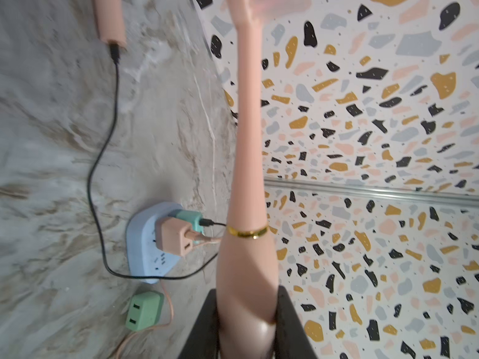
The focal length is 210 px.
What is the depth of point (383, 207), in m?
0.81
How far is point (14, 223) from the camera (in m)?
0.17
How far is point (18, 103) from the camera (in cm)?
16.6
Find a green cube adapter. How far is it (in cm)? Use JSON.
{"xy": [145, 307], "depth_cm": 29.4}
